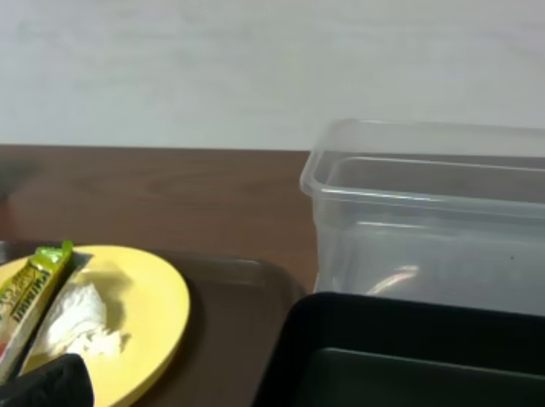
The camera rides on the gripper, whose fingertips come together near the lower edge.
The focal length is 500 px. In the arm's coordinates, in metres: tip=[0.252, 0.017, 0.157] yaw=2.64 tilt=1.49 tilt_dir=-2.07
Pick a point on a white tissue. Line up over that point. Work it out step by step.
White tissue: at (75, 314)
Going straight down, the gripper lands: below the image
Error right in the image ~ -0.174 m
Error up in the image ~ 0.186 m
Image right, in the arm's axes = (cos(yaw), sin(yaw)) = (cos(2.64), sin(2.64)) = (-0.877, 0.481)
Image up, in the arm's axes = (-sin(yaw), cos(yaw)) = (-0.481, -0.877)
Move = error right * image right + error up * image up = -0.174 * (-0.877, 0.481) + 0.186 * (-0.481, -0.877) = (0.063, -0.247) m
Goal = tip + move = (0.252, 0.017) + (0.063, -0.247) = (0.315, -0.230) m
Length of the move = sqrt(0.063**2 + (-0.247)**2) = 0.255 m
Already lined up (within 0.02 m)? 0.255 >= 0.02, so no
